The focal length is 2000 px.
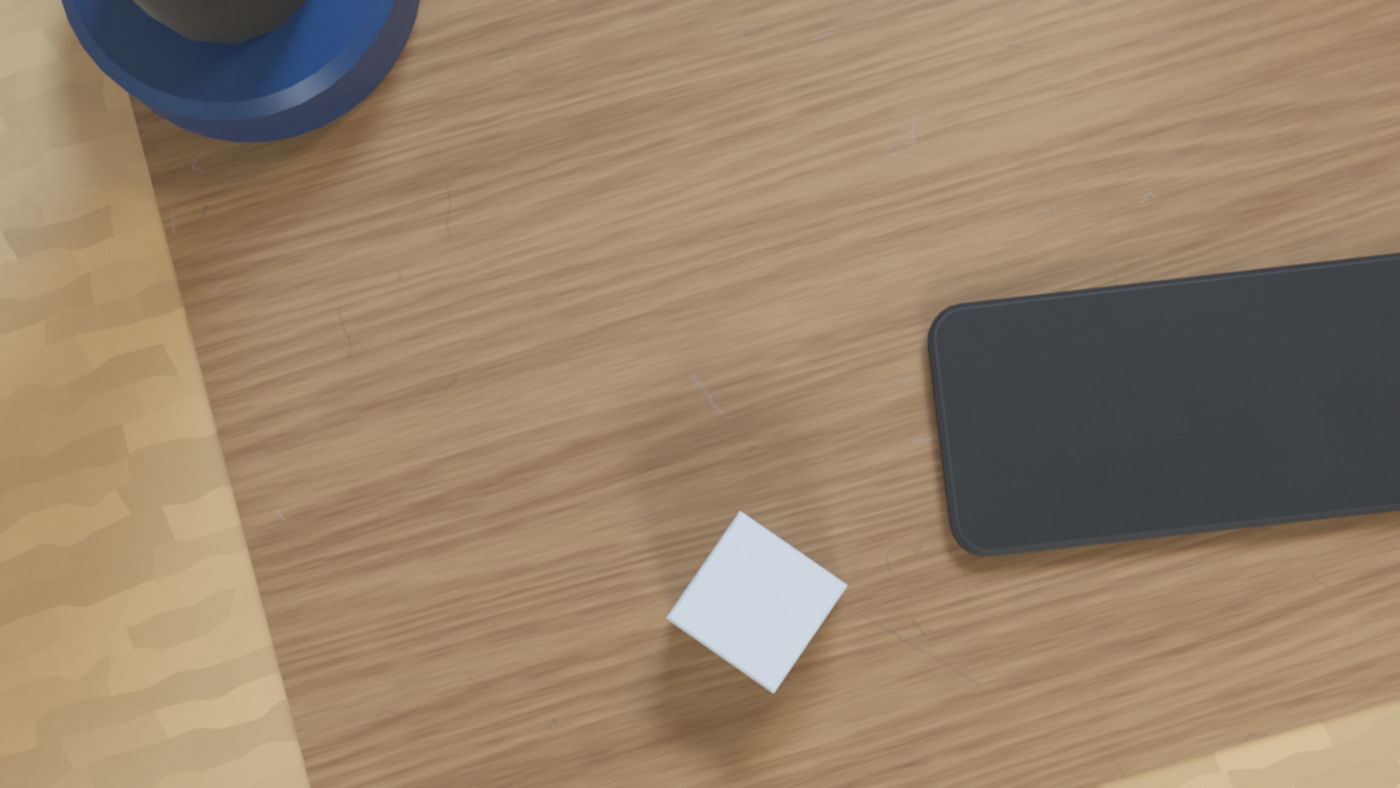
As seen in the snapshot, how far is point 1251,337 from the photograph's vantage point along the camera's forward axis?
54.9 cm

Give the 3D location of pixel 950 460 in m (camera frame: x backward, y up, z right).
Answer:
(-0.549, -0.018, 0.069)

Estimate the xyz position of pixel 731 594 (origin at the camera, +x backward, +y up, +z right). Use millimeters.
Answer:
(-522, -52, 8)

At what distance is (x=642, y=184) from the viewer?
568 millimetres

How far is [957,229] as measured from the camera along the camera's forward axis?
1.848ft

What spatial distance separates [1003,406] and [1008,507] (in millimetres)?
28

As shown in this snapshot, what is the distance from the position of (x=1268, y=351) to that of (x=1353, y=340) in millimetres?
23

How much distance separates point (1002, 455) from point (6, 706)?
287mm

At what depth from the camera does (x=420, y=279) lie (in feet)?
1.863

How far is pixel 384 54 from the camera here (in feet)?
1.828

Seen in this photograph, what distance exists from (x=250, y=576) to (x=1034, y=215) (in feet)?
0.797

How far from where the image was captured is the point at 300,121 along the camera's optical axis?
0.557 metres

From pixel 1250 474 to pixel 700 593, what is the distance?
0.155 metres

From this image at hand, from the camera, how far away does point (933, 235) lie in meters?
0.563

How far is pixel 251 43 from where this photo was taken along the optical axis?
540 mm

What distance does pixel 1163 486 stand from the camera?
546 millimetres

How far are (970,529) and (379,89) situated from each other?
0.209 metres

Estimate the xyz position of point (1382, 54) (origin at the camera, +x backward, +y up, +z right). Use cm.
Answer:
(-56.3, 9.6, 19.2)
